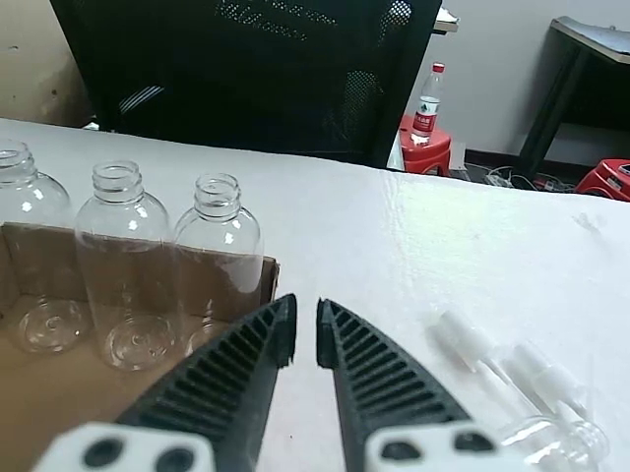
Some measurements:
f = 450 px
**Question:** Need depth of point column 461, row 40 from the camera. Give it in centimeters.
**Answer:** 160.9 centimeters.

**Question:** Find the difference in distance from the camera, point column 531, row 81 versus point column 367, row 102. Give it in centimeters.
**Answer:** 109.7 centimeters.

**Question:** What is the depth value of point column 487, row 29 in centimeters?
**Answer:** 157.3 centimeters.

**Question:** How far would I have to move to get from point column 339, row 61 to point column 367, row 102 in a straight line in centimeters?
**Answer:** 6.3 centimeters.

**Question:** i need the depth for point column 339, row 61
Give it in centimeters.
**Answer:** 53.9 centimeters.

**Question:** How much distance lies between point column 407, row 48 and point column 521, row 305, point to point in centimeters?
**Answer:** 30.8 centimeters.

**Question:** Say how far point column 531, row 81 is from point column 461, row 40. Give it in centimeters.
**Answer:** 31.1 centimeters.

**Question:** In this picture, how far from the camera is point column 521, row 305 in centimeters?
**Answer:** 36.7 centimeters.

